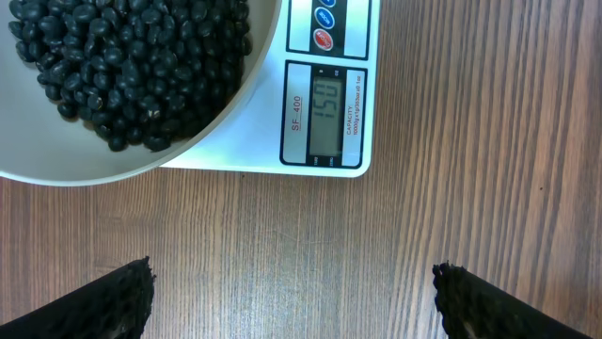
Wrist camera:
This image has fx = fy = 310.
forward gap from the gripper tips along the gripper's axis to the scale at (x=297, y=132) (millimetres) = 119
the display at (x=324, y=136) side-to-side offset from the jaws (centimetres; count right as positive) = 1.6
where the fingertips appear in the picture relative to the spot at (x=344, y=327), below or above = above
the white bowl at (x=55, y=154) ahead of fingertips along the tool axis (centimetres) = 6.3
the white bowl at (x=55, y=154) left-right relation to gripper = left
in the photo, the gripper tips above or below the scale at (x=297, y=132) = below
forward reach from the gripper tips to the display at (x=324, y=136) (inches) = 4.7
